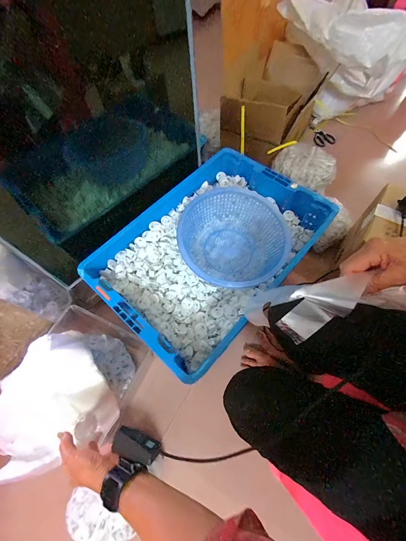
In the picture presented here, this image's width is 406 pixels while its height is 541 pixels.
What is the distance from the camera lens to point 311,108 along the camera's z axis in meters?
1.200

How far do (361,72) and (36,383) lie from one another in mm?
1479

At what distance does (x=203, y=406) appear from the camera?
764mm

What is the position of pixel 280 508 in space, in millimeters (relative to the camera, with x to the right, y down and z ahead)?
(178, 552, 568)

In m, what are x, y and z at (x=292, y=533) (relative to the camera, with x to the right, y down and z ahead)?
(0.196, 0.575, 0.537)

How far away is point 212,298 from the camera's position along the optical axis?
666mm

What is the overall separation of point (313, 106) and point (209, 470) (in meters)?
1.512

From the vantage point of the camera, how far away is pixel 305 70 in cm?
113.8

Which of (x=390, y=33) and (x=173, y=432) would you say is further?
(x=390, y=33)

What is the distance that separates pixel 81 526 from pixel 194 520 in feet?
1.488

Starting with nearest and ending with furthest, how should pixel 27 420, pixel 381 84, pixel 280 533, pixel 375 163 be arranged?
pixel 27 420 → pixel 280 533 → pixel 381 84 → pixel 375 163

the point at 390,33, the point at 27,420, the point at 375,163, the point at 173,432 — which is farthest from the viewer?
the point at 375,163

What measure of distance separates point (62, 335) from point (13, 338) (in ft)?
1.118

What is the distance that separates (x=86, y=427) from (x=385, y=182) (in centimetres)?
167.2

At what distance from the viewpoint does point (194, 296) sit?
681 millimetres

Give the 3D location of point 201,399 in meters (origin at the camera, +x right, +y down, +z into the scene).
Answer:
(-0.006, 0.407, 0.774)

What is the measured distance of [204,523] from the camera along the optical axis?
0.287 metres

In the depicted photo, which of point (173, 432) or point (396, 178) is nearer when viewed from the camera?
point (173, 432)

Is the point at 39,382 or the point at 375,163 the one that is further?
the point at 375,163

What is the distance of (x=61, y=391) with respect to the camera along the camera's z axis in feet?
1.635

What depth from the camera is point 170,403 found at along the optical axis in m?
0.747

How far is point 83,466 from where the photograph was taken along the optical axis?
0.371 m

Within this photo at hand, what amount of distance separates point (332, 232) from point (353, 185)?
724mm
